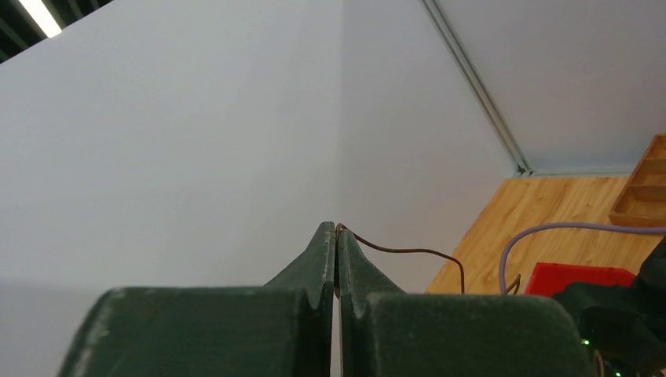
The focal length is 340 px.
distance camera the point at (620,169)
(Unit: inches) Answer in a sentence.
The point at (620,169) sits 33.6 in from the camera.
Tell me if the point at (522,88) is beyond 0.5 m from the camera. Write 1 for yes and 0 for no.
1
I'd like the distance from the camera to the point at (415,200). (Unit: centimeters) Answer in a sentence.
Relative to the camera, the point at (415,200) sits at a depth of 90.1 cm.
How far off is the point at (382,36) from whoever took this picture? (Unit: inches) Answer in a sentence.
The camera is separated from the point at (382,36) by 33.1 in.
